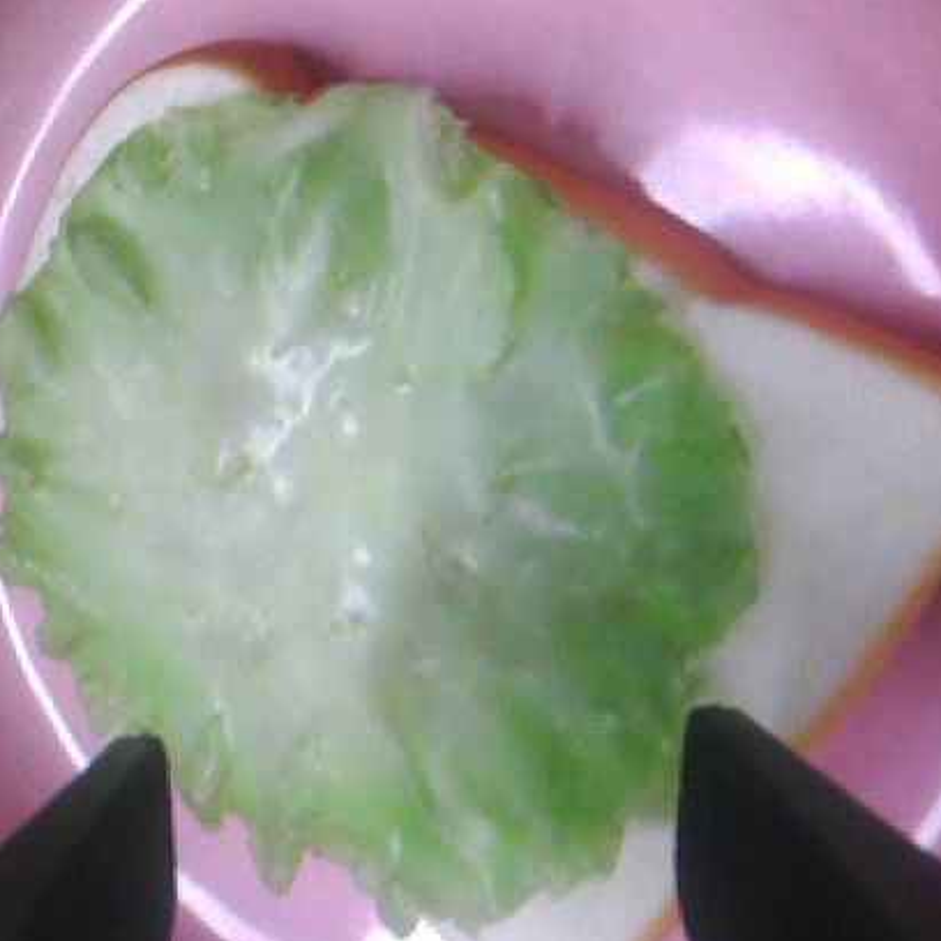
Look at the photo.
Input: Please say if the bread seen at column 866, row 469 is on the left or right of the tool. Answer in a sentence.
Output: Relative to my fingers, the bread seen at column 866, row 469 is on my right.
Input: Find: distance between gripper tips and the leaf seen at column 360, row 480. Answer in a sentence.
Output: The distance separating the leaf seen at column 360, row 480 from the fingertips is 0.049 m.
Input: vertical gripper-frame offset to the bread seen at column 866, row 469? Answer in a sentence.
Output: The TCP, moving up or down in the tool frame to center on the bread seen at column 866, row 469, needs to go 0.029 m up.
